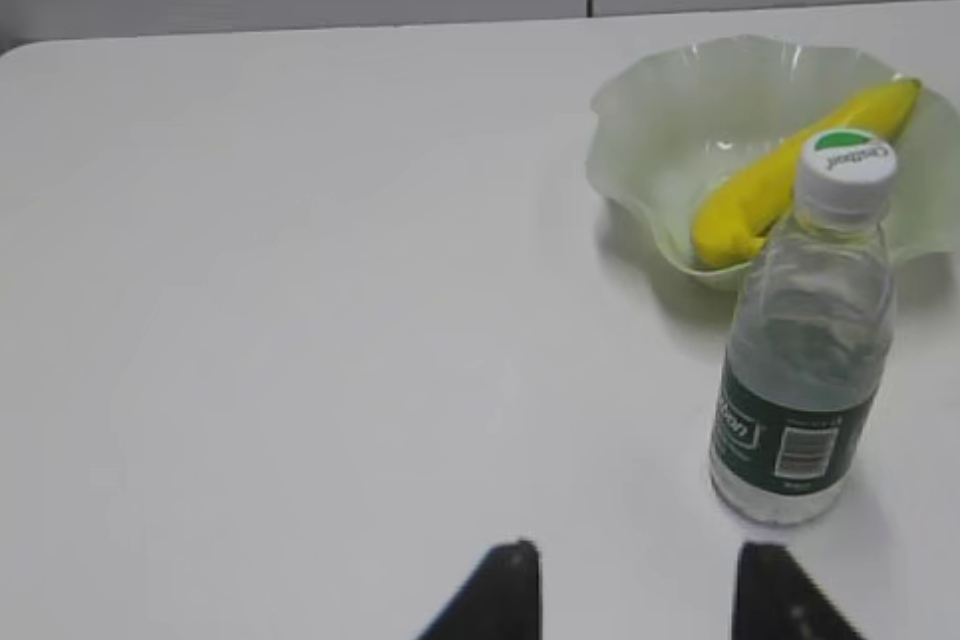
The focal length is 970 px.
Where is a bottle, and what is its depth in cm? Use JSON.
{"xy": [809, 336], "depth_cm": 33.7}
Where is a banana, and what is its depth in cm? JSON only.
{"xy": [736, 217], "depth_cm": 48.1}
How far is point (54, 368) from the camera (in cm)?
45.3
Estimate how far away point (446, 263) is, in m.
0.513
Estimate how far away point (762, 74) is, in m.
0.578
